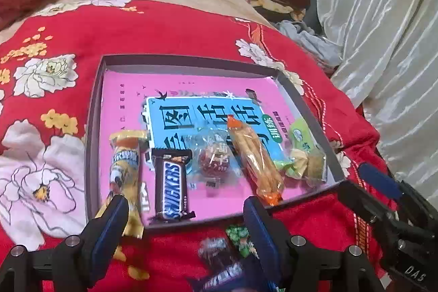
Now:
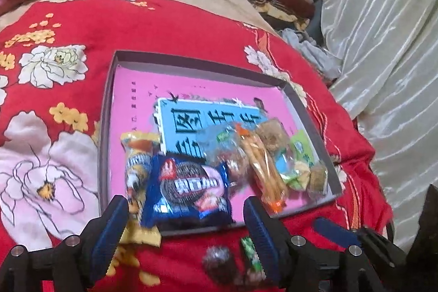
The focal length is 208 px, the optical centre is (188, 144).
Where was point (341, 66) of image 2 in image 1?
[342, 53]
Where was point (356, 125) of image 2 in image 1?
[362, 112]
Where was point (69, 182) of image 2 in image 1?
[62, 183]
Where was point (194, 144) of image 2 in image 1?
[183, 138]
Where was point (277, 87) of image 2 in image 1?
[270, 77]
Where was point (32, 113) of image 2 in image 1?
[26, 121]
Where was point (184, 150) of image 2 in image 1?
[173, 145]
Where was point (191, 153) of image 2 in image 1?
[179, 148]
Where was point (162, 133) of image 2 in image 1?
[150, 130]
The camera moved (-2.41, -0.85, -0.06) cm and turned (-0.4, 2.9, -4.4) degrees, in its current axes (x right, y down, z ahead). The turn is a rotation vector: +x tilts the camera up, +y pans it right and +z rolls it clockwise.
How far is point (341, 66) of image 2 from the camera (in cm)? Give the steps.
In image 1: (342, 53)
Lens distortion: too large to triangulate
Estimated depth ~ 120.3 cm
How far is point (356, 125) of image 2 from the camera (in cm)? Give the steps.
In image 1: (362, 112)
Lens distortion: too large to triangulate
Estimated depth ~ 118.2 cm
